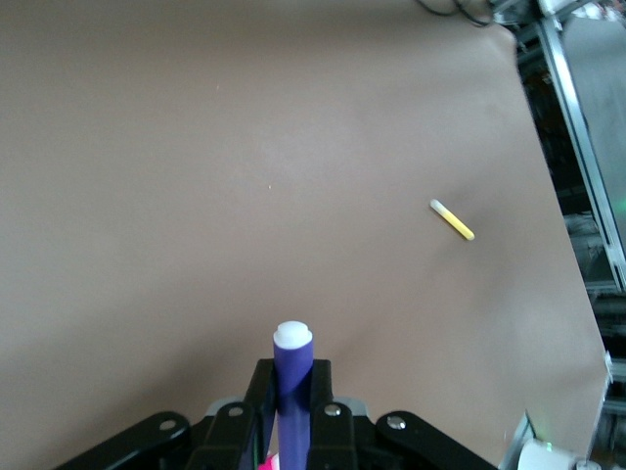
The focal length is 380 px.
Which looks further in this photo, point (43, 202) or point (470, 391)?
point (470, 391)

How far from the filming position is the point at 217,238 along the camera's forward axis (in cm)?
41.7

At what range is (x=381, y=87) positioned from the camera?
0.67m

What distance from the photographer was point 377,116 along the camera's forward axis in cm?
64.2

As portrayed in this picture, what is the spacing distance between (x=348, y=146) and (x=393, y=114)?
152 millimetres

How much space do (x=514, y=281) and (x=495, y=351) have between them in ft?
0.65

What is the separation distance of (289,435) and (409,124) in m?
0.65

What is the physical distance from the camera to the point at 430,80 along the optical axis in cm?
78.5

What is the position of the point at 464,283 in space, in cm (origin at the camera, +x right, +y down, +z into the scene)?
(28.7, 8.6, 73.2)

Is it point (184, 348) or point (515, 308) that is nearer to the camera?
point (184, 348)

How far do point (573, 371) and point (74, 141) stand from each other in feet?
4.01

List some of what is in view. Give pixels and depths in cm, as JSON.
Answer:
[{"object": "purple pen", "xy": [290, 378], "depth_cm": 14.4}]

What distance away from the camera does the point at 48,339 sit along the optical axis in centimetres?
30.6

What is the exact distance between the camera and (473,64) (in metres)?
0.94

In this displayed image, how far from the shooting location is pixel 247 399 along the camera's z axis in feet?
0.42

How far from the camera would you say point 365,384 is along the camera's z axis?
1.712 feet

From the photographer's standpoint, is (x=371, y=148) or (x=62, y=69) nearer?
(x=62, y=69)

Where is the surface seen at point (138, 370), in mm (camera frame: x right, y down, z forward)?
(-163, 120, 344)
